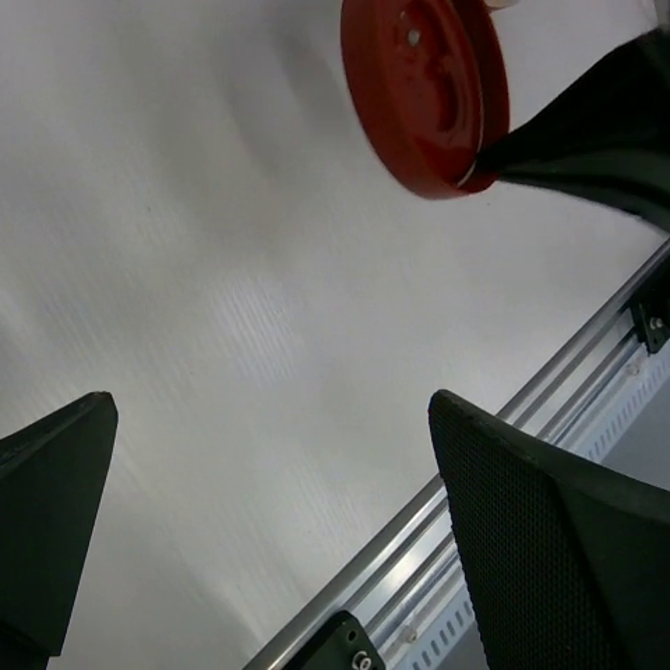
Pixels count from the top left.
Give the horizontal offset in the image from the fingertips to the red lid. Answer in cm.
right by 7.4
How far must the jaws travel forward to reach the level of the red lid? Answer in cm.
19.2
